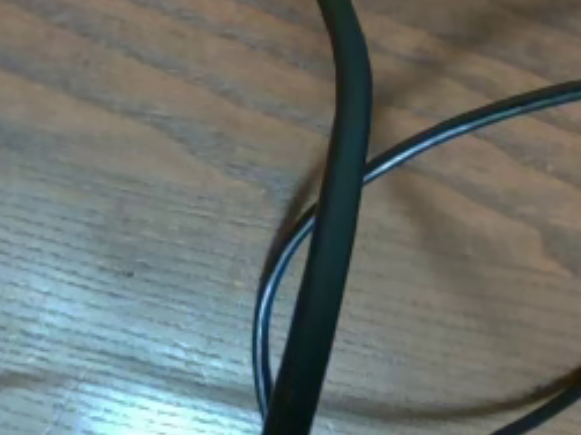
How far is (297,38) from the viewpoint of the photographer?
20.2 cm

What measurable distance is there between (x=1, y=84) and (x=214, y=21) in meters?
0.059

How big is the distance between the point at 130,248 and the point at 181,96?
0.045 meters

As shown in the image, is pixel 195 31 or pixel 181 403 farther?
pixel 181 403

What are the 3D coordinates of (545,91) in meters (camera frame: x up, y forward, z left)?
(0.033, 0.208, -0.067)

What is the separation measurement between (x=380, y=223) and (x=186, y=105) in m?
0.063

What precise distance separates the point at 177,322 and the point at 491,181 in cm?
9.7

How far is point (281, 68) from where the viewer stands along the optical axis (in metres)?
0.203

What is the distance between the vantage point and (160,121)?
203 millimetres

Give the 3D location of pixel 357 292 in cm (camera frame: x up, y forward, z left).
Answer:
(-2.2, 21.7, -1.9)

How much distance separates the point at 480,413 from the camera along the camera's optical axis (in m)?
0.228

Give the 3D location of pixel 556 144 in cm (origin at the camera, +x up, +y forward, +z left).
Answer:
(2.0, 21.3, -7.2)

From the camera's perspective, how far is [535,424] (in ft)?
0.753

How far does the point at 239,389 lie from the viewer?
0.723 ft

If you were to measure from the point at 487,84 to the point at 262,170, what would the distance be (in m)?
0.064

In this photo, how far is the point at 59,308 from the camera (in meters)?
0.211

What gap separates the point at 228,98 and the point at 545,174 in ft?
0.295

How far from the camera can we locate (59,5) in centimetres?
19.5

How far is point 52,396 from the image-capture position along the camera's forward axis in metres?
0.216

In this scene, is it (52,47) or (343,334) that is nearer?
(52,47)
